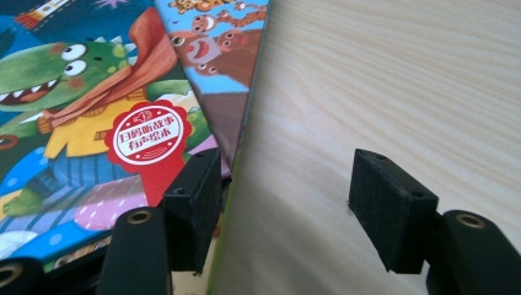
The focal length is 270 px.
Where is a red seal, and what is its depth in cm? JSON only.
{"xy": [145, 139], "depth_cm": 10.5}
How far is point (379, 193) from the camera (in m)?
0.079
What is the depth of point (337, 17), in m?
0.205
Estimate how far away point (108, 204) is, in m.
0.092
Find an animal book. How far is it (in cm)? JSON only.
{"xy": [106, 128], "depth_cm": 11.0}
